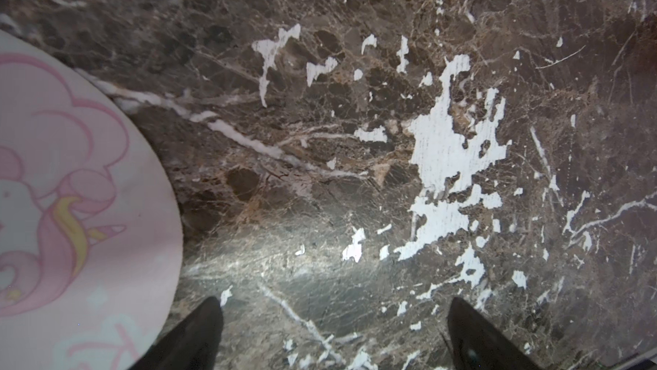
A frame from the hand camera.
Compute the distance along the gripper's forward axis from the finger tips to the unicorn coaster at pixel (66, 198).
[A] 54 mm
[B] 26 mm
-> B
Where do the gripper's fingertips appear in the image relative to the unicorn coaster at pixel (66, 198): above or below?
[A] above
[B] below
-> B
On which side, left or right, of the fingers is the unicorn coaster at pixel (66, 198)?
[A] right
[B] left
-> B
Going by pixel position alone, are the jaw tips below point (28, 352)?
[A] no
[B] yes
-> A
